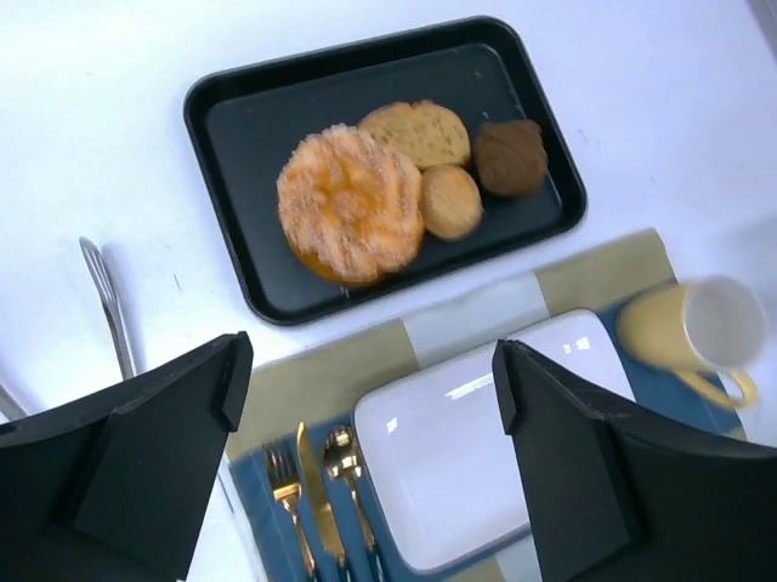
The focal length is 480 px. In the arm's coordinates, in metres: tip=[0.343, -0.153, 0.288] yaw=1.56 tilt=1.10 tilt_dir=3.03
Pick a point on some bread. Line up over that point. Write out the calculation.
Bread: pixel (425, 130)
Spot straight below the gripper: (323, 377)
Error right in the image ≈ 0.087 m
Error up in the image ≈ 0.231 m
Image right, in the arm's axes = (cos(yaw), sin(yaw)) = (cos(1.56), sin(1.56)) = (0.011, 1.000)
Image up, in the arm's axes = (-sin(yaw), cos(yaw)) = (-1.000, 0.011)
Move = error right * image right + error up * image up = 0.087 * (0.011, 1.000) + 0.231 * (-1.000, 0.011) = (-0.230, 0.090) m
Target = tip + move = (0.343, -0.153) + (-0.230, 0.090) = (0.113, -0.063) m
Distance to move = sqrt((-0.230)^2 + 0.090^2) = 0.247 m
Lined up already (within 0.02 m)? 0.247 >= 0.02, so no
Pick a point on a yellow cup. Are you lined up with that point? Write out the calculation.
Yellow cup: pixel (653, 327)
Spot straight below the gripper: (323, 377)
Error right in the image ≈ 0.282 m
Error up in the image ≈ 0.045 m
Image right, in the arm's axes = (cos(yaw), sin(yaw)) = (cos(1.56), sin(1.56)) = (0.011, 1.000)
Image up, in the arm's axes = (-sin(yaw), cos(yaw)) = (-1.000, 0.011)
Move = error right * image right + error up * image up = 0.282 * (0.011, 1.000) + 0.045 * (-1.000, 0.011) = (-0.042, 0.282) m
Target = tip + move = (0.343, -0.153) + (-0.042, 0.282) = (0.301, 0.129) m
Distance to move = sqrt((-0.042)^2 + 0.282^2) = 0.285 m
Lined up (within 0.02 m)? 0.285 >= 0.02, so no
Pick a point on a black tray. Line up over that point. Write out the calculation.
Black tray: pixel (249, 115)
Spot straight below the gripper: (323, 377)
Error right in the image ≈ -0.077 m
Error up in the image ≈ 0.239 m
Image right, in the arm's axes = (cos(yaw), sin(yaw)) = (cos(1.56), sin(1.56)) = (0.011, 1.000)
Image up, in the arm's axes = (-sin(yaw), cos(yaw)) = (-1.000, 0.011)
Move = error right * image right + error up * image up = -0.077 * (0.011, 1.000) + 0.239 * (-1.000, 0.011) = (-0.240, -0.074) m
Target = tip + move = (0.343, -0.153) + (-0.240, -0.074) = (0.103, -0.227) m
Distance to move = sqrt((-0.240)^2 + (-0.074)^2) = 0.251 m
Lined up already (within 0.02 m)? 0.251 >= 0.02, so no
